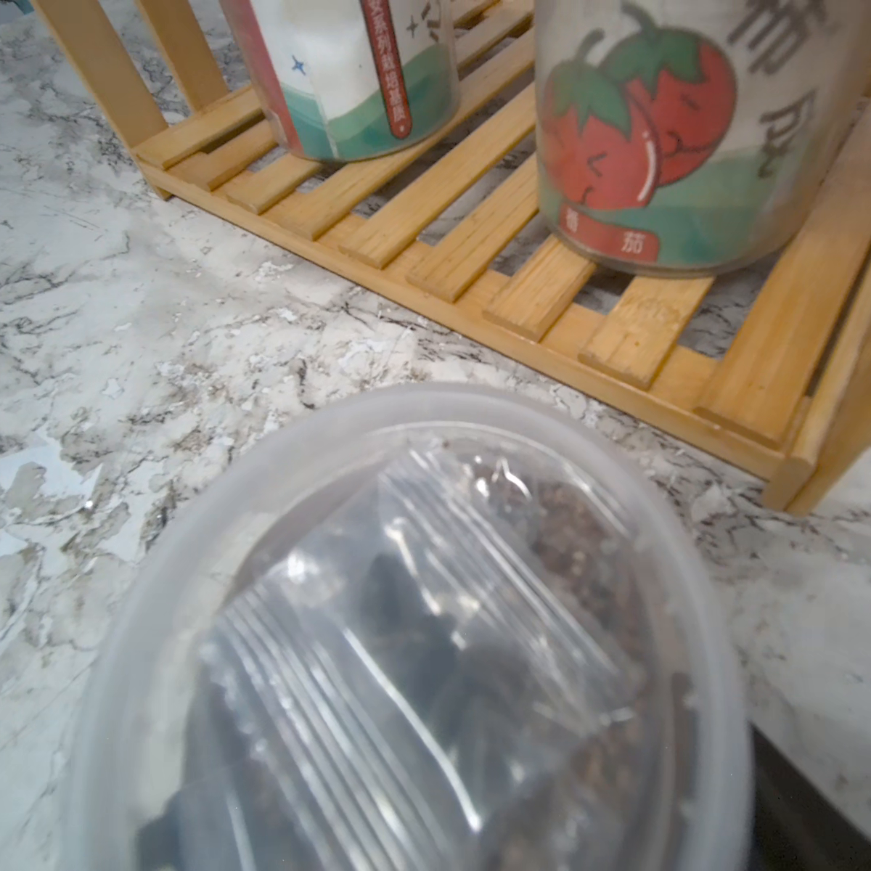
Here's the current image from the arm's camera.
Do the fingers need to come up or go down in the wrist cam's view to aim at the jar at pixel [353, 67]? Answer in a sentence. To line up on the jar at pixel [353, 67], the camera view shows the gripper should go up.
Forward gap along the gripper's axis between gripper tips and the jar at pixel [353, 67] in centimeters? A rough figure will do. Answer in a sentence. Moving straight along its axis, the tool tip reaches the level of the jar at pixel [353, 67] after 14cm.
Does the jar at pixel [353, 67] appear on the left or right relative to the tool tip? Answer in a sentence. Compared with the jaws, the jar at pixel [353, 67] is off to the left.
